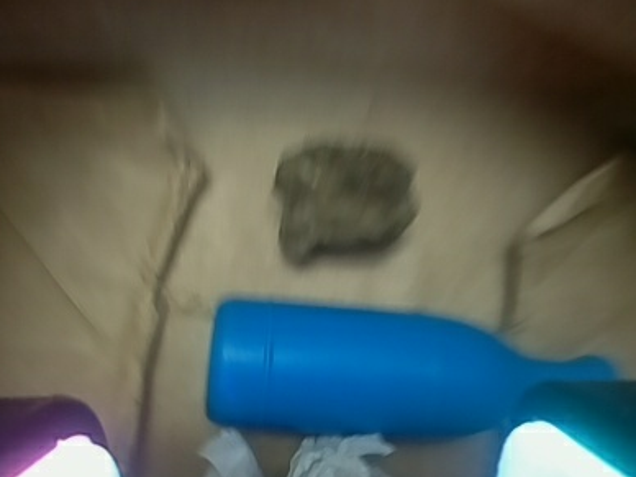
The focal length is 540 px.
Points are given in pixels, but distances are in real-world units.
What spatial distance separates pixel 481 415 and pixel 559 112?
0.307 ft

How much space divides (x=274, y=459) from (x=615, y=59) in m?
0.125

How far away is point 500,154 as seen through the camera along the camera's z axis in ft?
0.547

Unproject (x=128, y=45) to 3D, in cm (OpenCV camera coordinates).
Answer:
(-5.3, -5.5, 14.9)

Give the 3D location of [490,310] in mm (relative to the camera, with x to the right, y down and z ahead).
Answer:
(51, 21, 161)

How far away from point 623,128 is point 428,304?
78 millimetres

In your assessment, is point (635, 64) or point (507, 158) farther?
point (507, 158)

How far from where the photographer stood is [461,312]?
6.30 inches

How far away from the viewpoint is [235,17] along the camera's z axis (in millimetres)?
145

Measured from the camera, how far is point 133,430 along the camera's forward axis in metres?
0.143

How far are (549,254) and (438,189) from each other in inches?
1.44

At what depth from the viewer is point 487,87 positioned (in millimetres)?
162

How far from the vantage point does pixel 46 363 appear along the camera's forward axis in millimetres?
144

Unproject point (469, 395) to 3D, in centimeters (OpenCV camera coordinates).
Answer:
(3.7, 3.8, 13.2)

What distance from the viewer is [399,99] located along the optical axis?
6.45 inches

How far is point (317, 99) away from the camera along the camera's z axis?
0.162 metres

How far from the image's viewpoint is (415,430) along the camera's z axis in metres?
0.132

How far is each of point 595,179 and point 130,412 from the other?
13.7 cm

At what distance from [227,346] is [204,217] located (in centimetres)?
4.7

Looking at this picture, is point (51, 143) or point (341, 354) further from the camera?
point (51, 143)

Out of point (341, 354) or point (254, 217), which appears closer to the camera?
point (341, 354)
